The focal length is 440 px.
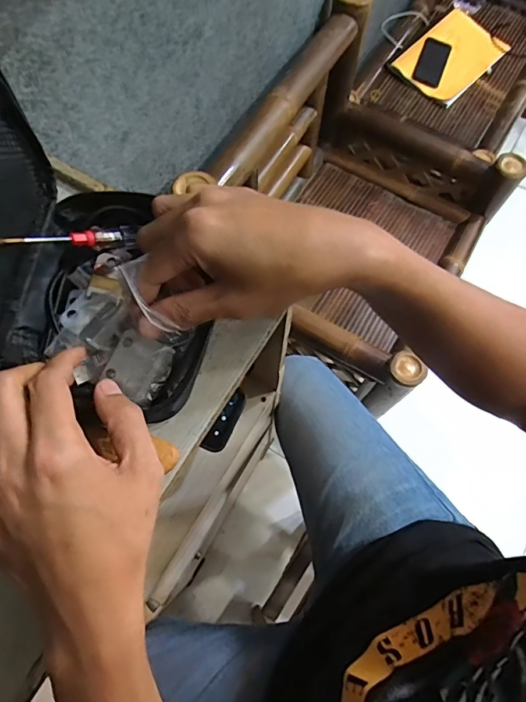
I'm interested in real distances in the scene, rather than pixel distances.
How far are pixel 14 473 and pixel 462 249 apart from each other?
1055 mm

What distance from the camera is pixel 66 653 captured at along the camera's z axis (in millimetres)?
231

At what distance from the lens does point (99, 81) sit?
19.85 inches

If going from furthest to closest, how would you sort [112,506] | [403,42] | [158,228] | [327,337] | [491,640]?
1. [403,42]
2. [327,337]
3. [491,640]
4. [158,228]
5. [112,506]

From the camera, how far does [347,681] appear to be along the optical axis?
0.378m

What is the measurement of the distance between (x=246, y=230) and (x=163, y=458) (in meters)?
0.160

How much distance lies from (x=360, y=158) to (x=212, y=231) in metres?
1.071

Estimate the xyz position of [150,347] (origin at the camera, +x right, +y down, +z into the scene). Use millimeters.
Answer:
(-79, -2, 308)

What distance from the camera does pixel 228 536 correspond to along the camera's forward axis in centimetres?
113.7

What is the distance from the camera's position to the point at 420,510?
0.581m

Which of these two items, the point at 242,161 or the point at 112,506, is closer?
the point at 112,506

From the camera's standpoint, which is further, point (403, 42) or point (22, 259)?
point (403, 42)

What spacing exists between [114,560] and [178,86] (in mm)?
629

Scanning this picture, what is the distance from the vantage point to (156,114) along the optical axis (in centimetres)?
61.7

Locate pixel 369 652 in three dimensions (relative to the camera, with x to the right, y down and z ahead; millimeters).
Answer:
(95, 269, 392)

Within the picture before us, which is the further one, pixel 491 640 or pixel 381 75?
pixel 381 75

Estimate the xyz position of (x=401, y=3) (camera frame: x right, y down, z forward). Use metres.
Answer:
(0.411, -1.032, 1.307)

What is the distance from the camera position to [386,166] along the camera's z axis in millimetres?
1172

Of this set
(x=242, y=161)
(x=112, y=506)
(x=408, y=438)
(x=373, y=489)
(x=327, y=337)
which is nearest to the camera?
(x=112, y=506)

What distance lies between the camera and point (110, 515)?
0.238 meters

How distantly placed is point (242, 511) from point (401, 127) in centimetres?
102.7

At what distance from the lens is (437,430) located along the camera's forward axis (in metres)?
0.909
